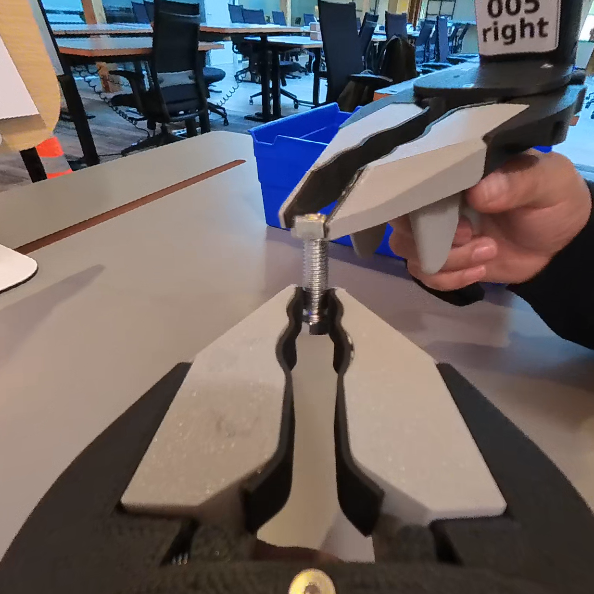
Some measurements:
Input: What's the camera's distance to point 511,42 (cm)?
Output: I'd say 19.8 cm.
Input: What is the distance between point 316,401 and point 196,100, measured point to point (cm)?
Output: Around 334.3 cm.
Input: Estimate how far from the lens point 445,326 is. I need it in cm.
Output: About 31.1 cm.
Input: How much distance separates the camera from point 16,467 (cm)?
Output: Depth: 20.7 cm.
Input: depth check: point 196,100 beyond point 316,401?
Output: Yes
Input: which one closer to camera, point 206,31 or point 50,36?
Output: Point 50,36 is nearer the lens.
